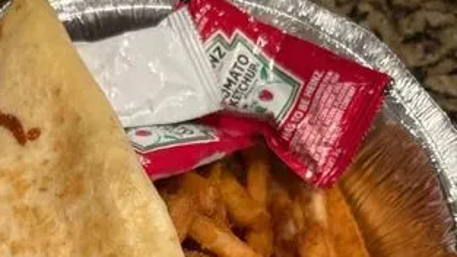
**Question:** Estimate the camera's range to the surface at (213, 121). I need it in millimeters.
**Answer:** The depth is 510 mm.

**Question:** What's the depth of the white ketchup packet at pixel (155, 72) in this frame (millimeters)?
**Answer:** Close to 507 mm.

**Question:** What depth would a depth sensor at the camera report for the ketchup packet at pixel (267, 100) (millimeters)?
**Answer:** Maybe 502 mm.

